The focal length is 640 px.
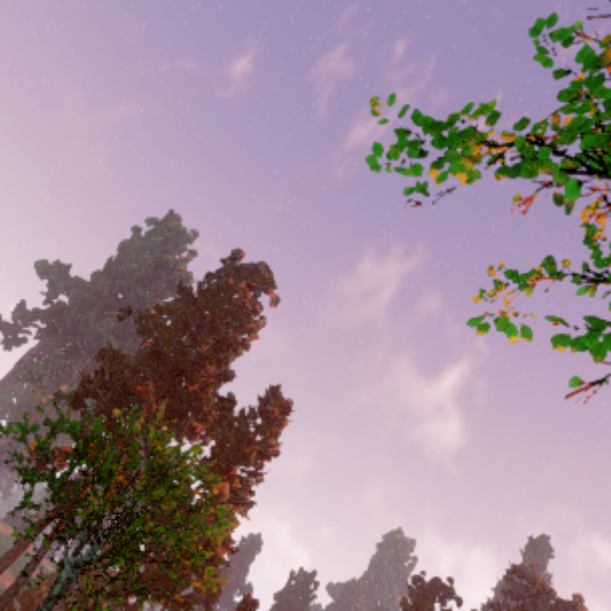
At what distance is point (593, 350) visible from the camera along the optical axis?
5.75m

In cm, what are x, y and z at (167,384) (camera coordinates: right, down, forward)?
(-1264, 735, 6072)

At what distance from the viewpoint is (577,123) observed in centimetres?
497

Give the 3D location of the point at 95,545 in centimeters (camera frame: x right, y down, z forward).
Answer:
(-641, 739, 2022)

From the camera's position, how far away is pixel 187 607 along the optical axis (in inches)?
2229

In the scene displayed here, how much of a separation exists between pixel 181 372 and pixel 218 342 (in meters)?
5.05

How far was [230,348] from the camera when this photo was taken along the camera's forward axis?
62.2 meters

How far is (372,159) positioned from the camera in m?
5.31

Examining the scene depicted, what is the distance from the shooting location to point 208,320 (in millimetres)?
57127

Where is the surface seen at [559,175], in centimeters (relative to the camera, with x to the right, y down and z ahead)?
(210, -107, 519)

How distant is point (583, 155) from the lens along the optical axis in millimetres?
4974

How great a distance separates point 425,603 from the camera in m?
67.5

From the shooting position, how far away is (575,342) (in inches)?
241
